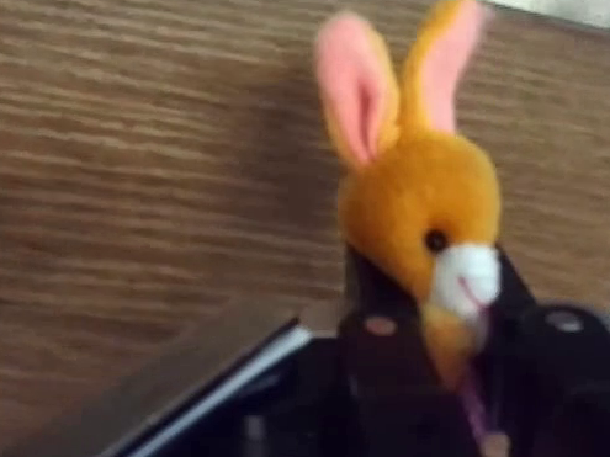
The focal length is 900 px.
How far back from the lens is the surface at (412, 259), in m? No need to be exact.
0.15
How far back from the lens is the surface at (388, 8), in m? No need to be exact.
0.19
How far back from the lens is the surface at (601, 90), in m? No need to be exact.
0.21
How far back from the lens is the surface at (483, 372), in m? No need to be exact.
0.14
